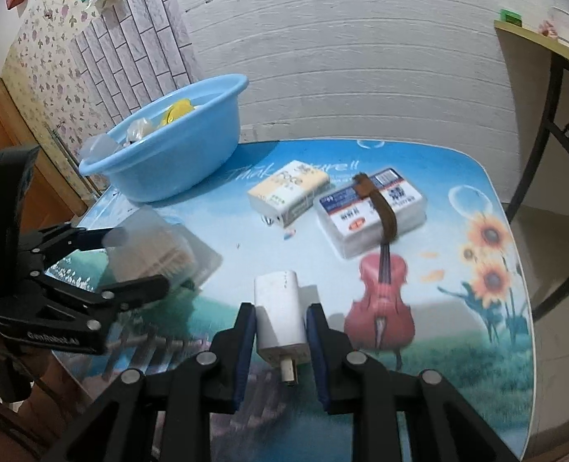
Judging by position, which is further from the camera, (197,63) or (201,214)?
(197,63)

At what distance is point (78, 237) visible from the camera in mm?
174

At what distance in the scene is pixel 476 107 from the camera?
50.8 centimetres

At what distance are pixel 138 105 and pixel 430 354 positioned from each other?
3.725ft

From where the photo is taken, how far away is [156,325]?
16.9 centimetres

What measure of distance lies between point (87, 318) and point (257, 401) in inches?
4.19

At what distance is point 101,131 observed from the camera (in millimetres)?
958

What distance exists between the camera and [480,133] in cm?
55.8

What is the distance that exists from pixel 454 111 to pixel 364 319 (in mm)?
723

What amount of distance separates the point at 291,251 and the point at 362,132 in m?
0.66

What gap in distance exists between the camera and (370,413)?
49 mm

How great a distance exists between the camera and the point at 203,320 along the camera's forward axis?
0.17 metres

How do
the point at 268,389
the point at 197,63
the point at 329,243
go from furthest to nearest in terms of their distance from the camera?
the point at 197,63, the point at 329,243, the point at 268,389

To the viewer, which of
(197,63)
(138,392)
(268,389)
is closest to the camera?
(138,392)

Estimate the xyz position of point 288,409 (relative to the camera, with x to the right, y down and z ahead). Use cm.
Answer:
(0.2, 9.9, 11.5)

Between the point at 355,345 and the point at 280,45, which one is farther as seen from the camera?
the point at 280,45

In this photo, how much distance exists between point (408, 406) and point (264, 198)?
0.585 ft

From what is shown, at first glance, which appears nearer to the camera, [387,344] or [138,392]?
[138,392]

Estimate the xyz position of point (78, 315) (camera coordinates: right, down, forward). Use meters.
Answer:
(-0.112, 0.044, 0.098)

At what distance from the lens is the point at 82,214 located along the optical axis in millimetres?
1571

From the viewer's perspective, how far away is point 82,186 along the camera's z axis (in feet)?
4.67

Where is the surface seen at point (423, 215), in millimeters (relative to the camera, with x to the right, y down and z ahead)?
(106, -13, 172)

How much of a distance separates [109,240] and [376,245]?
0.736 feet
